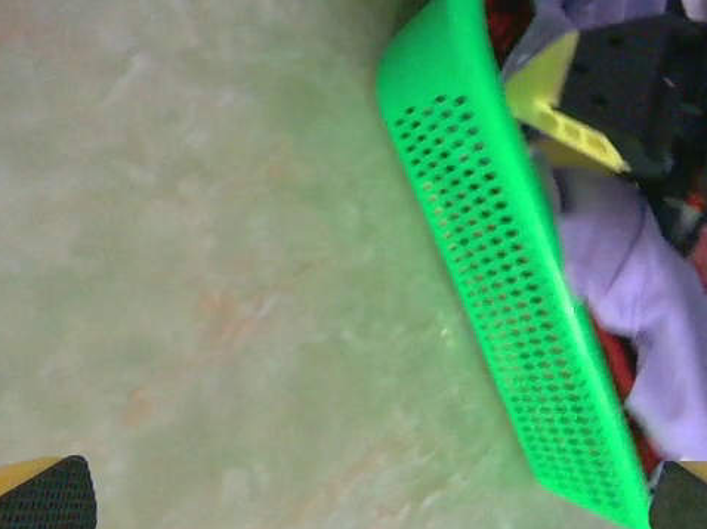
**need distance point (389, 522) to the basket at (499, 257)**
14.9 centimeters.

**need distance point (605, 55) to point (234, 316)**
18.7 centimeters.

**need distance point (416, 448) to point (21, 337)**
20.3 centimeters.

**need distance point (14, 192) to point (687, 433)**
28.9 centimeters.

